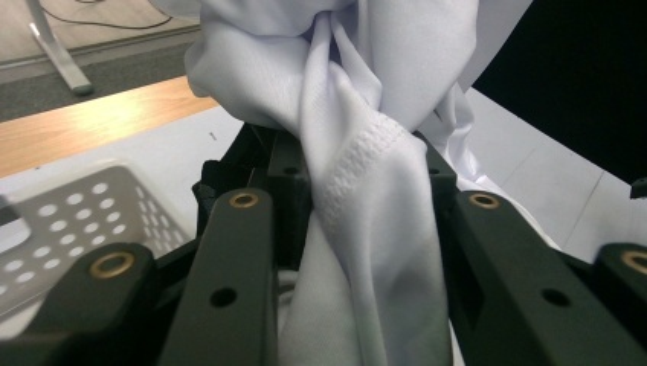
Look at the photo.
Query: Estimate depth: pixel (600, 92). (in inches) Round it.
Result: Approx. 20 inches.
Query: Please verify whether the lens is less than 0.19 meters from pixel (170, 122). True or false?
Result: False.
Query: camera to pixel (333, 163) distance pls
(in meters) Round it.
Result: Approx. 0.08 meters.
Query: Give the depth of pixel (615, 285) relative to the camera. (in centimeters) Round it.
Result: Approx. 6 centimeters.
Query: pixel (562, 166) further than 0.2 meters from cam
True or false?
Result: True.
